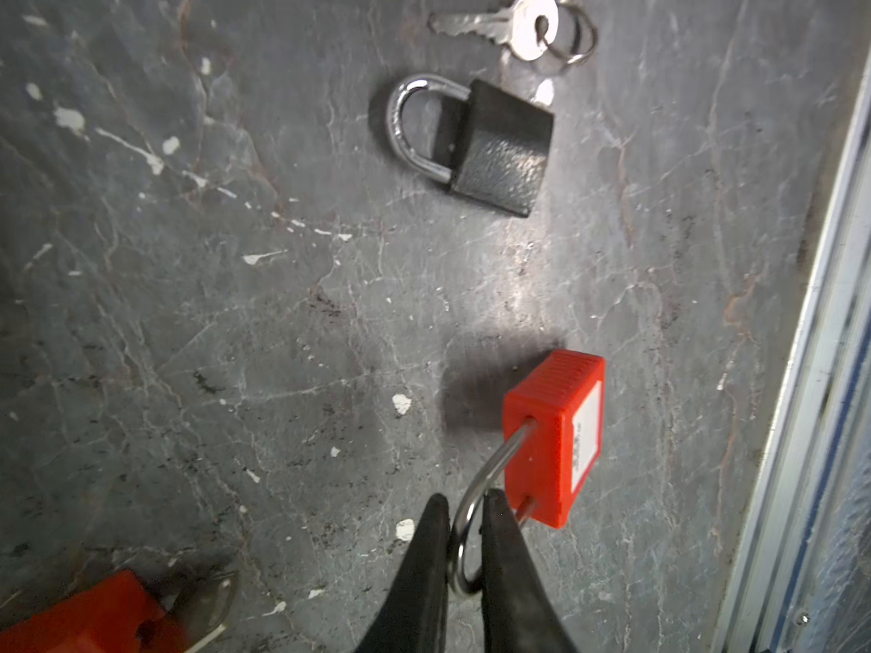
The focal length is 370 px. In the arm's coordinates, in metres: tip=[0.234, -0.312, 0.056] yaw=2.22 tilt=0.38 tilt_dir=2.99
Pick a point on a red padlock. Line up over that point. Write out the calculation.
Red padlock: pixel (559, 436)
Spot straight below the gripper: (428, 429)
Gap right in the picture ~ 0.033 m
Gap up in the picture ~ 0.012 m
Picture right, in the arm's axes = (cos(yaw), sin(yaw)) = (cos(2.22), sin(2.22)) = (-0.605, 0.797)
Picture up, in the arm's axes = (-sin(yaw), cos(yaw)) = (-0.797, -0.605)
Move = gap right * picture right + gap up * picture up = 0.033 * (-0.605, 0.797) + 0.012 * (-0.797, -0.605) = (-0.030, 0.019) m
Goal = tip + move = (0.234, -0.312) + (-0.030, 0.019) = (0.204, -0.293) m
Distance to move = sqrt((-0.030)**2 + 0.019**2) = 0.036 m
Lined up before moving (within 0.02 m)? 0.036 >= 0.02, so no
